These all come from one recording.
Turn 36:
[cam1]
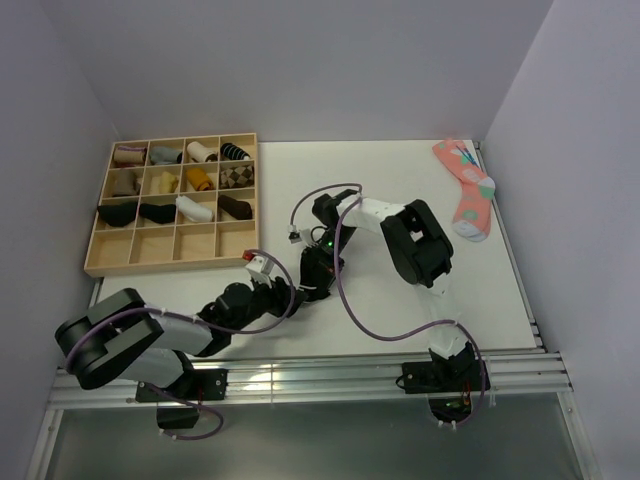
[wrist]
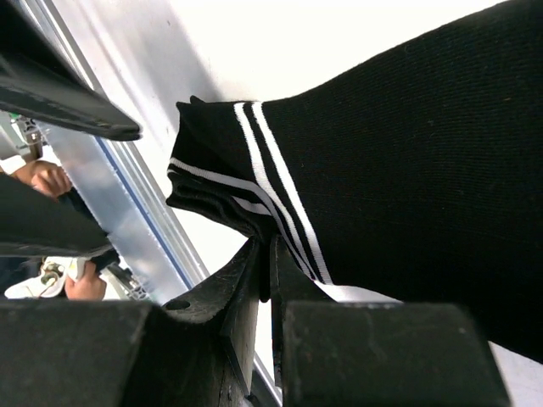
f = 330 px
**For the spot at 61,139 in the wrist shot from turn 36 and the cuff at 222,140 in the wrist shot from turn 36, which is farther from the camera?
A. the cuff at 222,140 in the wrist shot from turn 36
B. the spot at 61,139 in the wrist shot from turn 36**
B

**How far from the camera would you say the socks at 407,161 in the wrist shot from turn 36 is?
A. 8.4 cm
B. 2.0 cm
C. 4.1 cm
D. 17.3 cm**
A

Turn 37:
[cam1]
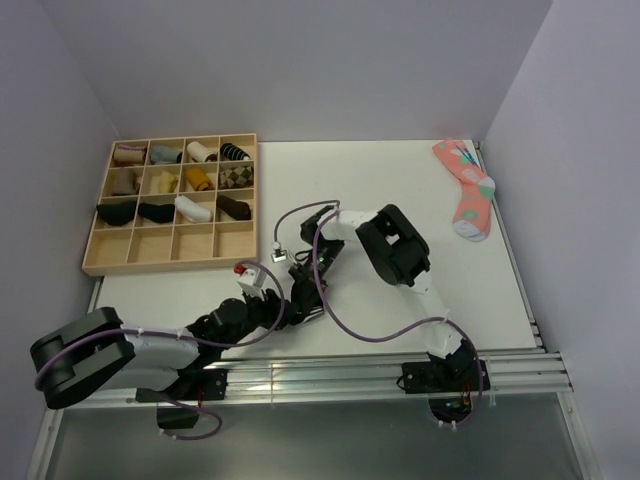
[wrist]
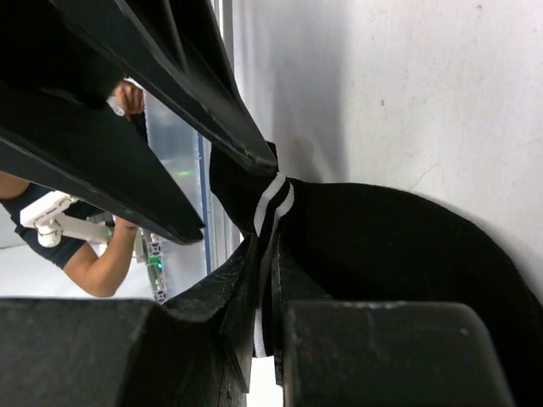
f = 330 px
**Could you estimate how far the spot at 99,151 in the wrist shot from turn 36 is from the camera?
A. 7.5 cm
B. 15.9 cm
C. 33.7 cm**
C

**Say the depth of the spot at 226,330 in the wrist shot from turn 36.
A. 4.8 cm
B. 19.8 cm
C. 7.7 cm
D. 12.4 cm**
C

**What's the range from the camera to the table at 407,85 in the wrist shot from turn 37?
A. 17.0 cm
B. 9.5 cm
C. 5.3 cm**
B

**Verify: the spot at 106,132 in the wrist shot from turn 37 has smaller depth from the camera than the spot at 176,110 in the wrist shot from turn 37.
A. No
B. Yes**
A

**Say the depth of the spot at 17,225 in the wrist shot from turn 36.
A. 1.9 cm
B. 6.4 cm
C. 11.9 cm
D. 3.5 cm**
C

